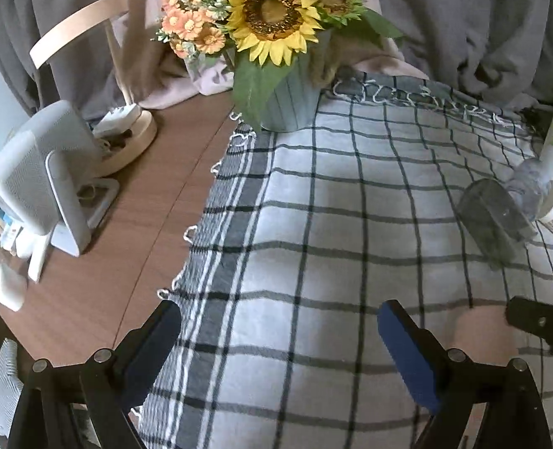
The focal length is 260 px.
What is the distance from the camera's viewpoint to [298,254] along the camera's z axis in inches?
10.01

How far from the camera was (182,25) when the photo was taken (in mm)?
175

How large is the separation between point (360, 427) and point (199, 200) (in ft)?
1.014

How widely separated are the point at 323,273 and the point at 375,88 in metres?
0.371

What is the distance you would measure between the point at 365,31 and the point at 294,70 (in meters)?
0.151

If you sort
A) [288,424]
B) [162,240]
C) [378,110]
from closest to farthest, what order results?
1. [288,424]
2. [162,240]
3. [378,110]

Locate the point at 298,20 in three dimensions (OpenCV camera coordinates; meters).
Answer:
(0.019, -0.185, 0.178)

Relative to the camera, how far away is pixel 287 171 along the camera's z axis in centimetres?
32.3

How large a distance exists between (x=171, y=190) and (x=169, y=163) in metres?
0.065

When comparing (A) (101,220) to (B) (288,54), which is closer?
(B) (288,54)

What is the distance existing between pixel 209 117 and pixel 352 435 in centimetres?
51.1

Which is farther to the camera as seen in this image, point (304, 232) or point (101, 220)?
point (101, 220)

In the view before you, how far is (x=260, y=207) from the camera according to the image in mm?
295

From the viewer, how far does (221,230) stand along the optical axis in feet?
0.918

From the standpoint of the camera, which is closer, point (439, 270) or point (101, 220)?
point (439, 270)

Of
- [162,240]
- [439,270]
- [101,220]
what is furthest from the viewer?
[101,220]

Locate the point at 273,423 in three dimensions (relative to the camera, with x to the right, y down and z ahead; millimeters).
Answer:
(-3, 164, 166)

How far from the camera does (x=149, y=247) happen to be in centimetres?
28.9

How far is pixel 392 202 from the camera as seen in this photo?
281 mm

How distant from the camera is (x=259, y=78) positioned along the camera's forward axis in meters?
0.232

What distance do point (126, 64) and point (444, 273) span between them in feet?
2.222

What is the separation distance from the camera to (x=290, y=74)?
0.929 ft

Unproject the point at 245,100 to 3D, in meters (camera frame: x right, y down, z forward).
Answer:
(-0.034, -0.137, 0.261)
